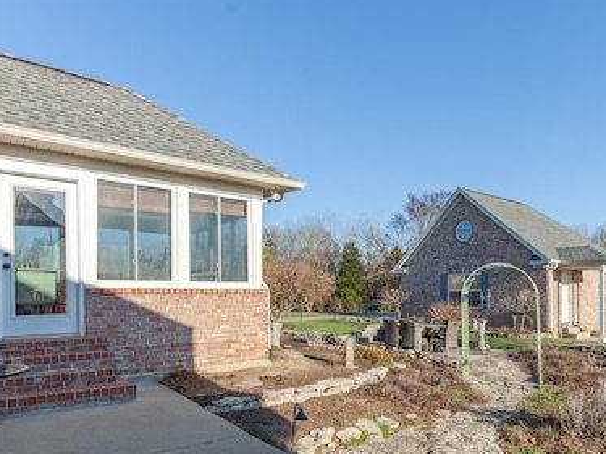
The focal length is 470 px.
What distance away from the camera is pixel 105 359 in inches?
272

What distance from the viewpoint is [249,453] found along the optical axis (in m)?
4.16

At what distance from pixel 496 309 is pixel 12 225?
53.9 ft

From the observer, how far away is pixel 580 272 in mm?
18138

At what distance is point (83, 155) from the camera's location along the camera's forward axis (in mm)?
7453

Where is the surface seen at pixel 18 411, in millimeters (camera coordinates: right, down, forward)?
(-3106, 2080, 5682)

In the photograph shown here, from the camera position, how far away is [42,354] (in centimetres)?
655

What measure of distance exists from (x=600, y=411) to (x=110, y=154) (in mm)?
7594

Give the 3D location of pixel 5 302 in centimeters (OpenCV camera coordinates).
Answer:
(-383, 104, 684)

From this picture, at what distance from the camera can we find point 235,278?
866 centimetres

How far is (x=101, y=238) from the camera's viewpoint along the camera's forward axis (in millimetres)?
7565

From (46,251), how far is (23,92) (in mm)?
2825

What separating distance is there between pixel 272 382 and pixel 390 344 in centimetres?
603

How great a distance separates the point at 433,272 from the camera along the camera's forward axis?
20223mm

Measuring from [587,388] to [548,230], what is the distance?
14.3 metres

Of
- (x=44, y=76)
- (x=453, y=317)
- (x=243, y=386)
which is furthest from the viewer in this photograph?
(x=453, y=317)

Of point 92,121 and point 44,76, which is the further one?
point 44,76

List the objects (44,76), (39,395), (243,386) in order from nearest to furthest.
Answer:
(39,395) < (243,386) < (44,76)

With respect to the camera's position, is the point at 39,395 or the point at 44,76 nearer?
the point at 39,395

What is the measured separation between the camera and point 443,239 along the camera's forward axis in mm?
20204

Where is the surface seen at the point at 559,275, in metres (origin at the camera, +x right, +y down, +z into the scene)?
(10.28, 1.93, 17.29)

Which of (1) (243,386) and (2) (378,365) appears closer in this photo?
(1) (243,386)

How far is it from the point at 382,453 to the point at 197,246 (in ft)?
15.5
